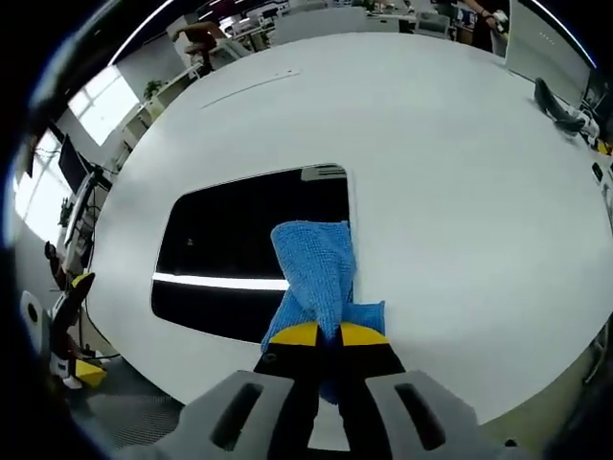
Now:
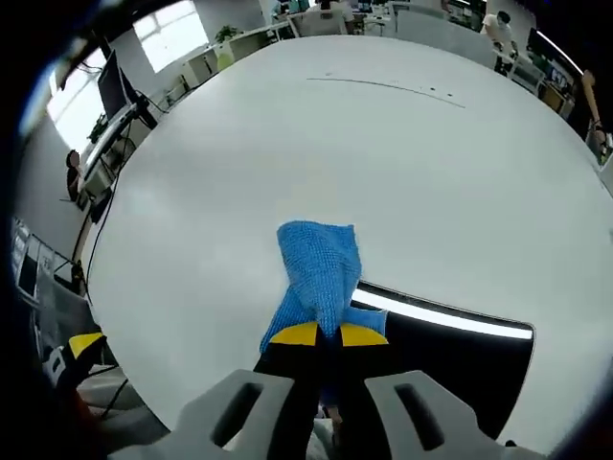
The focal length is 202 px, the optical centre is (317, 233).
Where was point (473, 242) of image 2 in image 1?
[267, 142]
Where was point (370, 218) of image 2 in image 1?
[205, 164]
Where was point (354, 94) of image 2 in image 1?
[216, 106]
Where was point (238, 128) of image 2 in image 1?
[155, 159]
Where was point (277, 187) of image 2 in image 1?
[169, 176]
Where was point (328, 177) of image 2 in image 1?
[190, 158]
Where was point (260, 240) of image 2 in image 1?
[160, 202]
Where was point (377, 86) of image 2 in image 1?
[233, 93]
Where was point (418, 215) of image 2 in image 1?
[230, 148]
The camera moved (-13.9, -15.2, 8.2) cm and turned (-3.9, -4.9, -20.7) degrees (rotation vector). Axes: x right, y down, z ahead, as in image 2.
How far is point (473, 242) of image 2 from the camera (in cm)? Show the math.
Match in image 1: (267, 142)
Lens distortion: too large to triangulate
Estimated depth ≈ 14.4 cm
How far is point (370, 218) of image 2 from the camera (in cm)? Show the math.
Match in image 1: (205, 164)
Lens distortion: too large to triangulate
Estimated depth ≈ 16.8 cm
